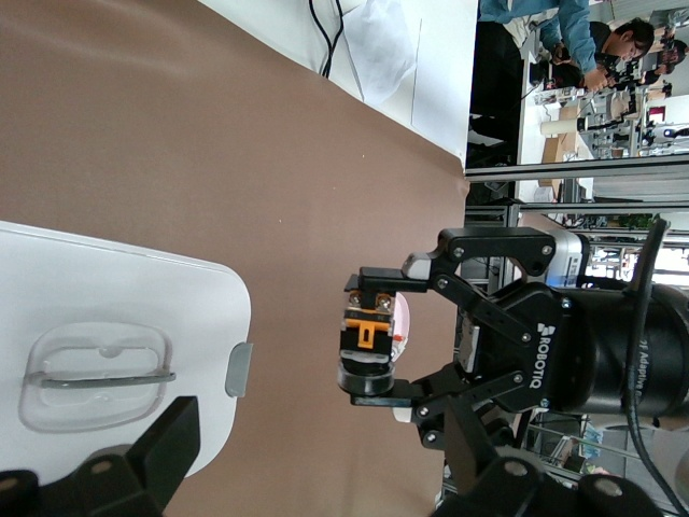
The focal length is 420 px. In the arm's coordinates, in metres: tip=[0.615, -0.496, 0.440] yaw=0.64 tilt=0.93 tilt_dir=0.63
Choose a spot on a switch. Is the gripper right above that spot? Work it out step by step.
Switch: at (368, 336)
Spot straight below the gripper: (48, 324)
Gap right in the picture ≈ 0.054 m
Gap up in the picture ≈ 0.019 m, ignoring height (the point only appears below the landing spot because of the viewpoint)
Picture right, in the arm's axes = (cos(yaw), sin(yaw)) = (cos(0.64), sin(0.64)) = (0.802, 0.597)
Picture up, in the arm's axes = (-sin(yaw), cos(yaw)) = (-0.597, 0.802)
Move = gap right × picture right + gap up × picture up = 0.054 × (0.802, 0.597) + 0.019 × (-0.597, 0.802) = (0.032, 0.047) m
New position = tip + move = (0.615, -0.496) + (0.032, 0.047) = (0.647, -0.449) m
Distance to move = √(0.032² + 0.047²) = 0.057 m
Lined up (within 0.02 m)? 0.057 ≥ 0.02, so no
